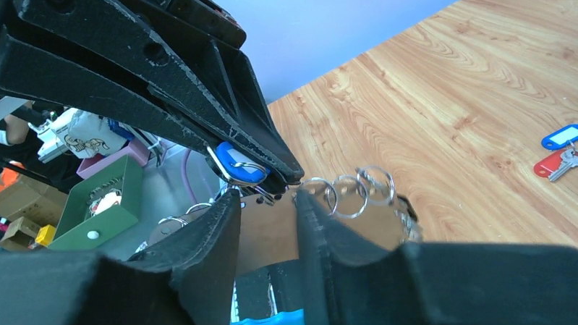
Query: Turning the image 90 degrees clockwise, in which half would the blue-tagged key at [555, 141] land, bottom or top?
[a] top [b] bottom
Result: b
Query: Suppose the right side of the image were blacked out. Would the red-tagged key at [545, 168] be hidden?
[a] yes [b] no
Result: a
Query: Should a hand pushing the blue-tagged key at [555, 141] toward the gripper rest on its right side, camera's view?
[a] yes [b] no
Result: a
